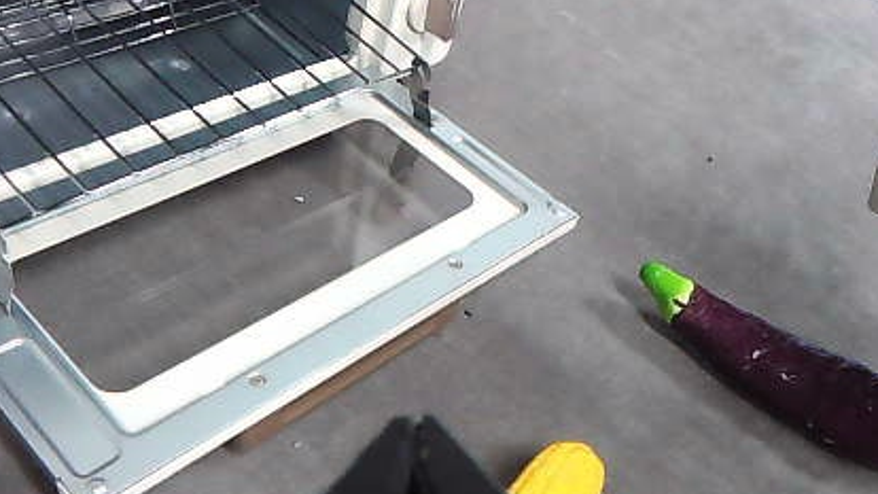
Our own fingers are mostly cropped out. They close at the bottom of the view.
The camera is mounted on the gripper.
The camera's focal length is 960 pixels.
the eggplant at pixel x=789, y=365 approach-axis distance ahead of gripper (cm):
33.4
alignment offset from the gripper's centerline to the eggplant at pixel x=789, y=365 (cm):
right 19.0, down 15.3
